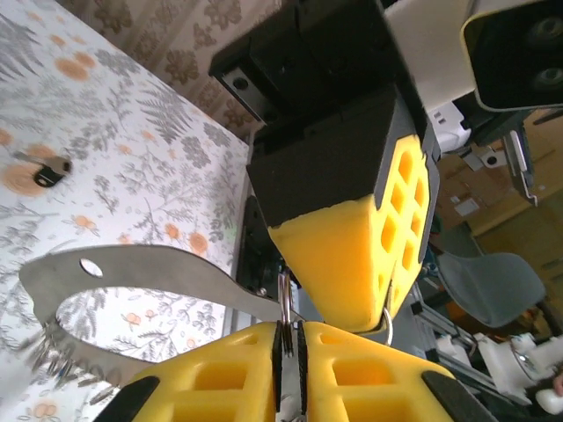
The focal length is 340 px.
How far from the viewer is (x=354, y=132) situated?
106 millimetres

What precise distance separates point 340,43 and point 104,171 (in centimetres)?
39.0

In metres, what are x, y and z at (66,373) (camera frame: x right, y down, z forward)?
(-0.177, 0.132, 0.276)

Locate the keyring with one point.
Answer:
(286, 303)

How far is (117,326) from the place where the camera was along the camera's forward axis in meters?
0.32

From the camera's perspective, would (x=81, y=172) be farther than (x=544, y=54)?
Yes

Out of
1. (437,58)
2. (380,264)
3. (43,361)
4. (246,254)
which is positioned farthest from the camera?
(246,254)

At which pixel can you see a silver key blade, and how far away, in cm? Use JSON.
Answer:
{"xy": [30, 159], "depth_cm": 35.8}

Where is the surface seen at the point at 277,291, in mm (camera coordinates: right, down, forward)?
(-10, 117, 502)

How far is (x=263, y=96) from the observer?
0.14 m

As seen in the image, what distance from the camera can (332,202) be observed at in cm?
9.8

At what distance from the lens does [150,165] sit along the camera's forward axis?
0.48 metres

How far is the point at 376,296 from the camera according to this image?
0.316ft

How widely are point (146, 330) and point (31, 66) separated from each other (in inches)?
14.34

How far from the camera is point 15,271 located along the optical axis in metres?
0.29

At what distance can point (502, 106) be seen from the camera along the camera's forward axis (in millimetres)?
124

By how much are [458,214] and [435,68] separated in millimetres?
2032

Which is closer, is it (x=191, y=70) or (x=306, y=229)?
(x=306, y=229)

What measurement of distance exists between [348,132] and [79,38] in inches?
23.27
